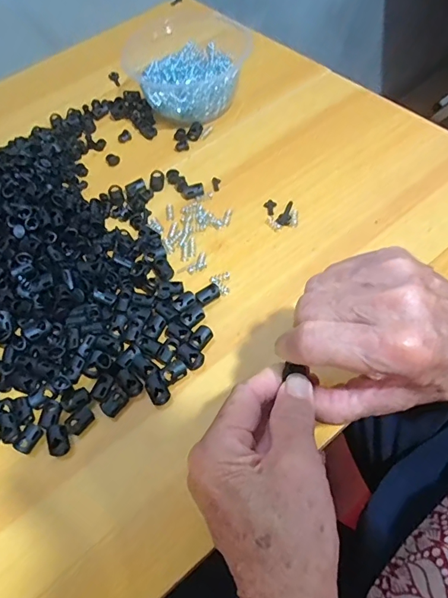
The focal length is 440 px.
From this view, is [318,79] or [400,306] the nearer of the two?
[400,306]

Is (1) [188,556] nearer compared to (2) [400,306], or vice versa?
(2) [400,306]

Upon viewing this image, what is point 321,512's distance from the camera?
0.634 feet

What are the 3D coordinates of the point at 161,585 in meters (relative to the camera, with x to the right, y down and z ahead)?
(-0.037, 0.168, 0.254)

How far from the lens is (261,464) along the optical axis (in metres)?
0.212

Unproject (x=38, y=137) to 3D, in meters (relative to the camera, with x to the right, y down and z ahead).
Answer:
(-0.197, -0.172, 0.471)

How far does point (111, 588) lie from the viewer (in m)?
0.256

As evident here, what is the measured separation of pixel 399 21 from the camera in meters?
1.342

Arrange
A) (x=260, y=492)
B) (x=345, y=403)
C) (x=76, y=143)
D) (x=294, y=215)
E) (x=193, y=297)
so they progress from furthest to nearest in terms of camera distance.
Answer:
(x=76, y=143) → (x=294, y=215) → (x=193, y=297) → (x=345, y=403) → (x=260, y=492)

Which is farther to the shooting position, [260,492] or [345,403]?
[345,403]

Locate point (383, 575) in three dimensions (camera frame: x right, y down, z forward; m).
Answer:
(0.108, 0.187, 0.294)

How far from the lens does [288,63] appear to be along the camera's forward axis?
0.528 metres

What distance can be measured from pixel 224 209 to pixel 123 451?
23.0cm

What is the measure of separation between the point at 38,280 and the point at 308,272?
0.223 metres

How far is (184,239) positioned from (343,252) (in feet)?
0.465

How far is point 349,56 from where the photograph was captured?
1031 millimetres

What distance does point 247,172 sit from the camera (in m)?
0.444

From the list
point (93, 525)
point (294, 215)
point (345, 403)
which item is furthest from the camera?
point (294, 215)

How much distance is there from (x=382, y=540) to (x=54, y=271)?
33.4cm

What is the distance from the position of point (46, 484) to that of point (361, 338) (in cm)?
23.3

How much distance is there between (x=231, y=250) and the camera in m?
0.391

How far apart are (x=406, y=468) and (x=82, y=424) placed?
25.4 cm

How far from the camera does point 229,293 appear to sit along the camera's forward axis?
36.4 centimetres
